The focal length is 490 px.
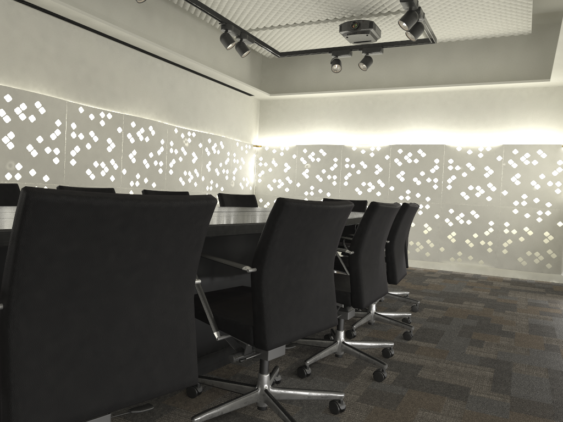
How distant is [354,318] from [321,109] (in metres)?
3.66

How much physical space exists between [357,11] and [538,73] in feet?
6.89

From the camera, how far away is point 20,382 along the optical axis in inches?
33.7

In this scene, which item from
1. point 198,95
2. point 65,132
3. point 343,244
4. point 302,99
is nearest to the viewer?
point 343,244

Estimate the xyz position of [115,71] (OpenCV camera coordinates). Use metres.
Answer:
(-1.45, -1.22, 4.26)

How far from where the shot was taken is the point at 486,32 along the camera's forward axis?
488 centimetres

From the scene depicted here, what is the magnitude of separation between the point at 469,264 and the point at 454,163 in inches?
43.8

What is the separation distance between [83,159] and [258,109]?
10.0 feet

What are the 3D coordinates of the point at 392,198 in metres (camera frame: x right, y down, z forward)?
(1.29, -0.14, 5.64)

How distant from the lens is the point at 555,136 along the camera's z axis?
5.02 metres

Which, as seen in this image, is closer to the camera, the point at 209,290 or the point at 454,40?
the point at 209,290

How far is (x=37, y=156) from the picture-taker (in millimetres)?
3577

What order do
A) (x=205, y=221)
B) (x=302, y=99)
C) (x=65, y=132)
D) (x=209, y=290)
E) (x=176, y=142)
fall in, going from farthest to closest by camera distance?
(x=302, y=99) > (x=176, y=142) > (x=65, y=132) > (x=209, y=290) > (x=205, y=221)

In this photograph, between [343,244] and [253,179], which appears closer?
[343,244]

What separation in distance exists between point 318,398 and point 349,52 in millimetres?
3309

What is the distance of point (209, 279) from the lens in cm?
203

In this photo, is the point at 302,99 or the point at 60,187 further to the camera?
the point at 302,99

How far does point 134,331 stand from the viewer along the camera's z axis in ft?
3.31

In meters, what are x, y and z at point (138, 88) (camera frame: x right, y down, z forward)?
(-1.33, -1.14, 4.52)

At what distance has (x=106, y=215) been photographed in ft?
2.93

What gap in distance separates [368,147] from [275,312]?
15.0ft

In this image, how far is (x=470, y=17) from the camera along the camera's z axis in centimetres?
450

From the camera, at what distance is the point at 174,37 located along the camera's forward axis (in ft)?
16.2
